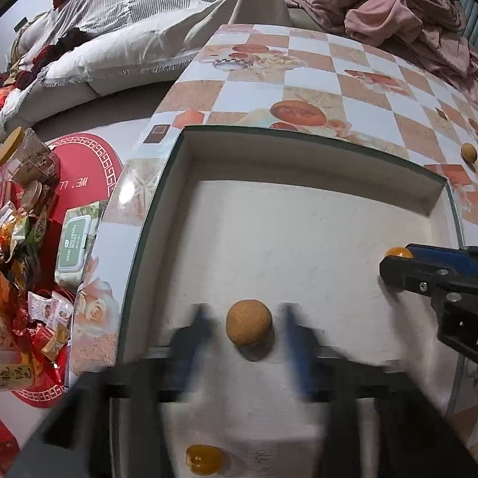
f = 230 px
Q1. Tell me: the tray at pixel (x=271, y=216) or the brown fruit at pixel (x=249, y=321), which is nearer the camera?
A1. brown fruit

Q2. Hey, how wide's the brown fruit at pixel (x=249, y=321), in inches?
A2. 0.9

